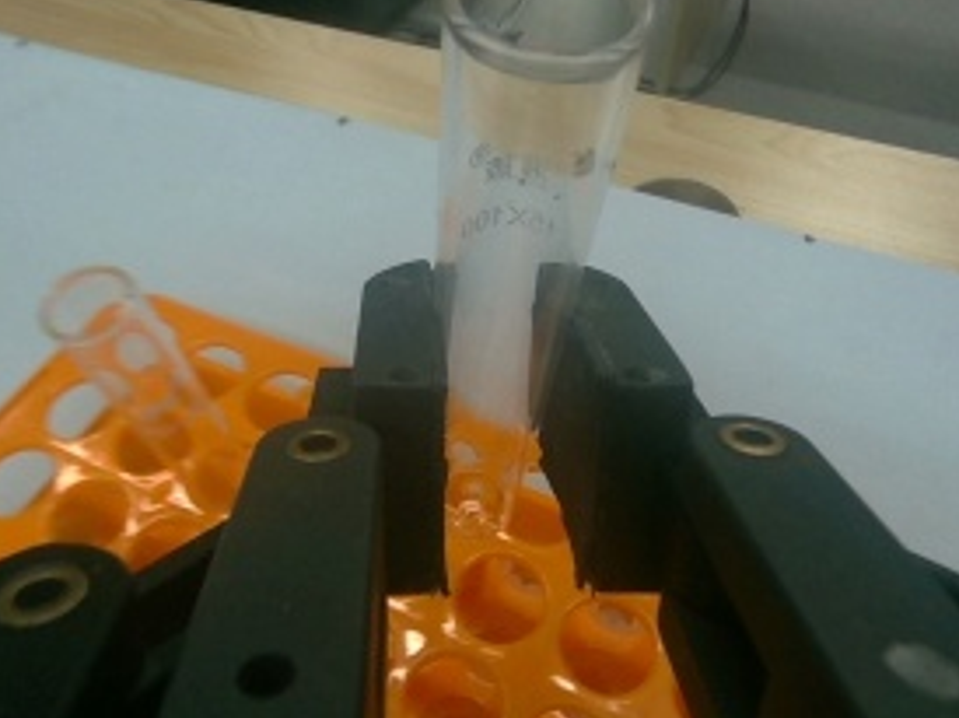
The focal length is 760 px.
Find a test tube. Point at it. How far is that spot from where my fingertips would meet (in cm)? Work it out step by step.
Where the fingertips would meet: at (493, 380), depth ~ 11.2 cm
Test tube: at (117, 341), depth ~ 11.9 cm
Ahead = object depth - fingertip depth = 11.9 - 11.2 = 0.7 cm
Right of the fingertips ~ -5.8 cm
Down from the fingertips ~ -0.6 cm
Distance = sqrt(ahead**2 + right**2 + down**2) = sqrt(0.7**2 + (-5.8)**2 + (-0.6)**2) = 5.9 cm
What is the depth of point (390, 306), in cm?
9.2
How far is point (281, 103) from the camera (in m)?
0.358
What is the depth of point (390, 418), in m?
0.079
